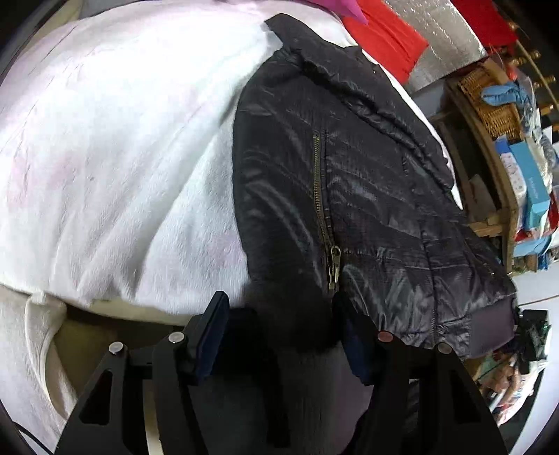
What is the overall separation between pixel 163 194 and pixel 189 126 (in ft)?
0.206

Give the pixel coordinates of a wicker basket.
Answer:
(499, 120)

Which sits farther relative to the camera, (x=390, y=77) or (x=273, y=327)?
(x=390, y=77)

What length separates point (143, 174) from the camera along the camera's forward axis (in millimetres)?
136

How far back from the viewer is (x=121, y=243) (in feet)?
0.412

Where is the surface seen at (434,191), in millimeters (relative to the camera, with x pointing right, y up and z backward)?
(290, 89, -317)

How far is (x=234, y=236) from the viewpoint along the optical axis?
0.161 metres

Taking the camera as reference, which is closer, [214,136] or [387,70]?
[214,136]

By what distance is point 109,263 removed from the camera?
0.393 ft

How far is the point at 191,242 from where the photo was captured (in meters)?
0.149

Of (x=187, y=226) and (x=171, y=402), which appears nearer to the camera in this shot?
(x=171, y=402)

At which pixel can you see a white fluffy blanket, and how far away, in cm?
[122,158], 12.7 cm

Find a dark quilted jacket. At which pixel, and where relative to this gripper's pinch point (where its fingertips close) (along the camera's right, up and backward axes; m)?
(349,175), offset (0.069, 0.097, -0.066)

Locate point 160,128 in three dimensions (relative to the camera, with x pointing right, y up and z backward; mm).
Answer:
(-96, 89, -137)

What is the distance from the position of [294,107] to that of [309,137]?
0.039 meters

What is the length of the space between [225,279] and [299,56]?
0.866ft

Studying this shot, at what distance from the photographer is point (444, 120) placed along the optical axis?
2.704ft

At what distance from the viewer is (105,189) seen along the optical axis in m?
0.122

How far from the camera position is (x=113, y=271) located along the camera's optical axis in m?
0.120

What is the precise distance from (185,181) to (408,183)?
29.1 cm
